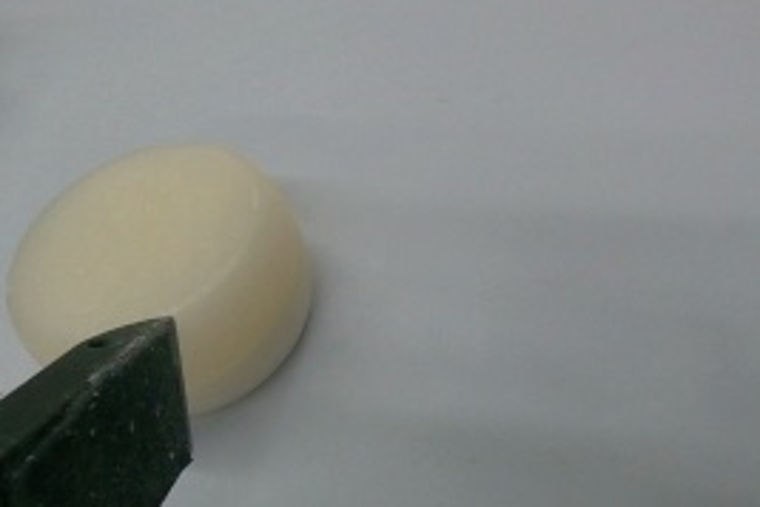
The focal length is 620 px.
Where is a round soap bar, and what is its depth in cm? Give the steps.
Location: (166, 240)
Endpoints: (34, 223), (305, 312)
Size in the image = sqrt((305 - 34)**2 + (312 - 223)**2) = 285 px
Real size ~ 6.7 cm
Distance from the camera = focal length * real size / size in the image = 620 * 6.7 / 285 = 14.6 cm
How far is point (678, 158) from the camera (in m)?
0.166
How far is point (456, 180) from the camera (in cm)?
17.5
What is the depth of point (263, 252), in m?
0.136
